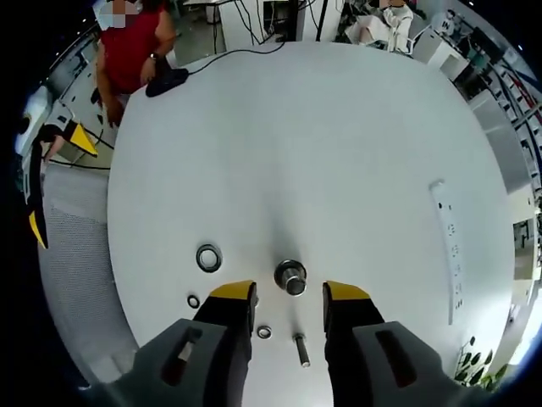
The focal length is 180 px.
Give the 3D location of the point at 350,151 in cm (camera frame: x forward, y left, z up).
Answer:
(24.2, -10.5, 8.1)

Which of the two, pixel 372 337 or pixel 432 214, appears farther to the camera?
pixel 432 214

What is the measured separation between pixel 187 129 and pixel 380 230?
1.087ft

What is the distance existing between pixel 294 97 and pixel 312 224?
0.699 ft

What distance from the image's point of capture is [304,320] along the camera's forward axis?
19.0cm

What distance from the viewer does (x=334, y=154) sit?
0.24 meters

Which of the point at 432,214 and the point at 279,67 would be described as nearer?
the point at 432,214

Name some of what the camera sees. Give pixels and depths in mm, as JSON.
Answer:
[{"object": "small upright bolt", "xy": [301, 348], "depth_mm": 159}, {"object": "large washer", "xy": [209, 258], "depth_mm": 206}, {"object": "small washer", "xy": [194, 301], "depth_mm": 193}, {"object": "large upright bolt", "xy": [291, 275], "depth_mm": 148}]

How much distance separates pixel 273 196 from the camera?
22.5 centimetres

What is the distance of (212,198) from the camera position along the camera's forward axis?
8.79 inches

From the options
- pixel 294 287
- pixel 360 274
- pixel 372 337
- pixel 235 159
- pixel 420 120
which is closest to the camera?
pixel 372 337

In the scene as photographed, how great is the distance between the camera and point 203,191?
22.6 cm

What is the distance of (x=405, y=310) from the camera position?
18.9 cm

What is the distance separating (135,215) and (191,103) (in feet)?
0.72

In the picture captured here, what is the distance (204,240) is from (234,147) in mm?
134

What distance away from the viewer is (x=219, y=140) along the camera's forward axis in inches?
9.58

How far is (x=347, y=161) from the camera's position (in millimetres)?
238

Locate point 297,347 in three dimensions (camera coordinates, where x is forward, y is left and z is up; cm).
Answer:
(16.6, -2.3, -16.8)
